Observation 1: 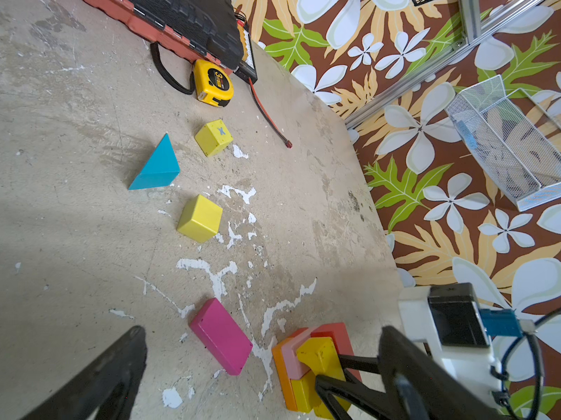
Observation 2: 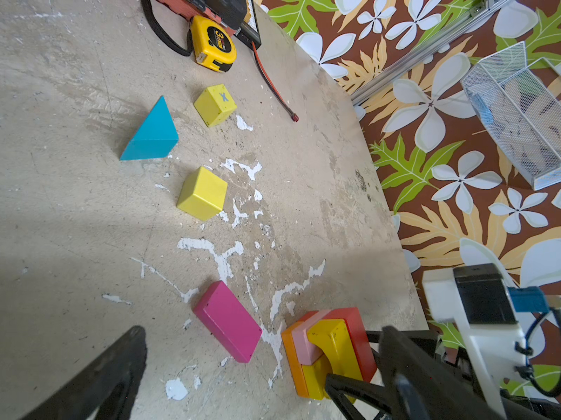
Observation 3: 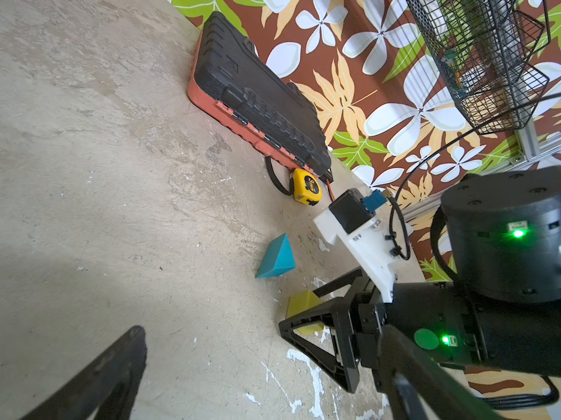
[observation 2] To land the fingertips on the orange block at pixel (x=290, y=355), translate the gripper 3.1 cm right, 14.5 cm down and 8.9 cm forward.
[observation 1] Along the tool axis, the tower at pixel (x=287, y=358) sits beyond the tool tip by 9.3 cm.
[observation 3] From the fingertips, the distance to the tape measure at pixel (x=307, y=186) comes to 32.0 cm.
